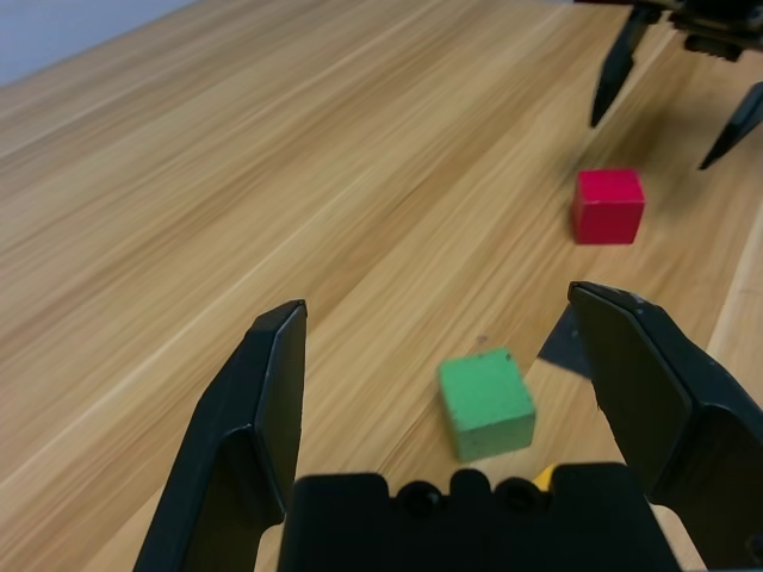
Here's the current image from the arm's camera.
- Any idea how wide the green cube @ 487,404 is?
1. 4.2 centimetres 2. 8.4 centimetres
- 1
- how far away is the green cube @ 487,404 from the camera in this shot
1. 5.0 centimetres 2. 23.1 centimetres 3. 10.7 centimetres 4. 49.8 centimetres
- 2
